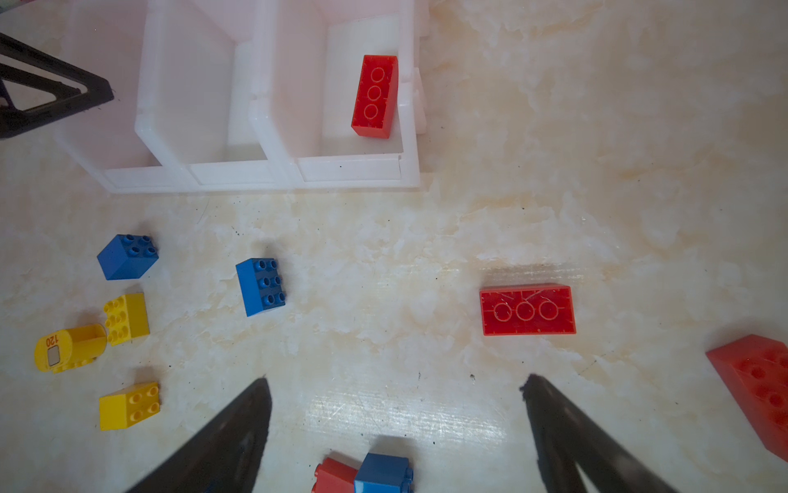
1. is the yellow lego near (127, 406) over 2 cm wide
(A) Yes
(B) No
A
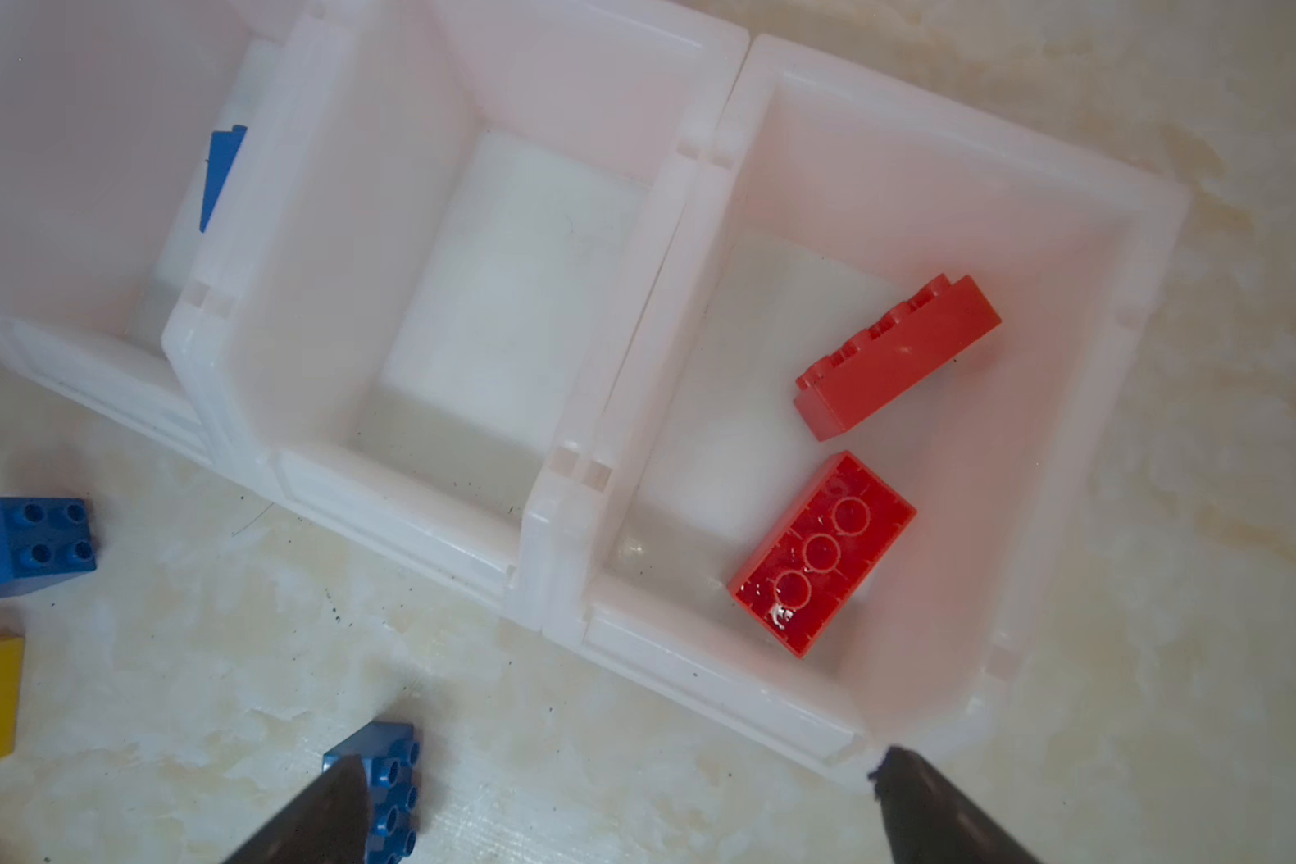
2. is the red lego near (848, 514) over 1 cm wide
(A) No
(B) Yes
B
